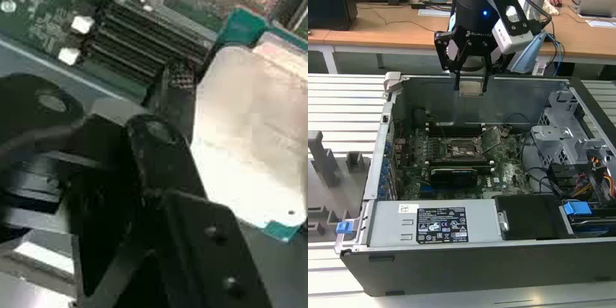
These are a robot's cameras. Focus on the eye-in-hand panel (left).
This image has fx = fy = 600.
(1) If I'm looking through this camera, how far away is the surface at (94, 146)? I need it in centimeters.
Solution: 11.0
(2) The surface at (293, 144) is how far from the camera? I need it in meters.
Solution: 0.144
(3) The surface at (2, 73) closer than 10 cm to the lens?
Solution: no
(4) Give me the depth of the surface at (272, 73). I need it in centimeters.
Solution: 13.9
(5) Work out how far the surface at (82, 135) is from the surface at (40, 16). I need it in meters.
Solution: 0.243
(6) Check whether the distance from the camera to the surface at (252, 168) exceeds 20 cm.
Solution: no
